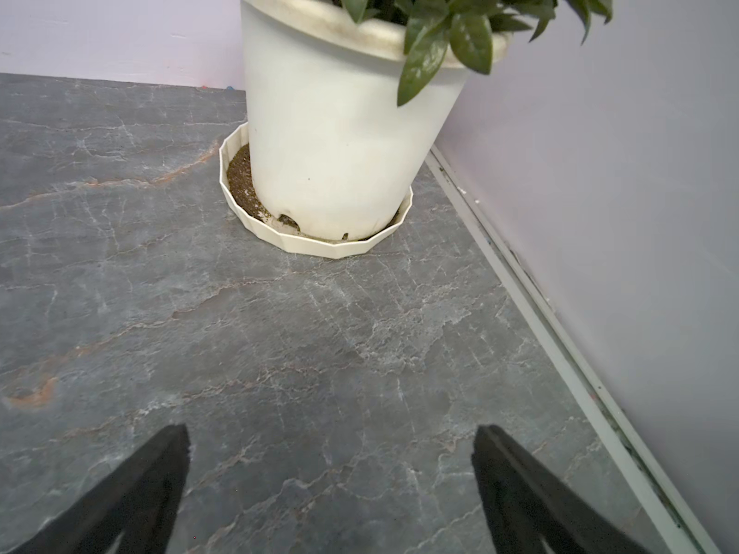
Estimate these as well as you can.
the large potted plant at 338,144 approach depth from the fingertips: 11 centimeters
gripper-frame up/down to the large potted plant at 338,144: up by 7 centimeters
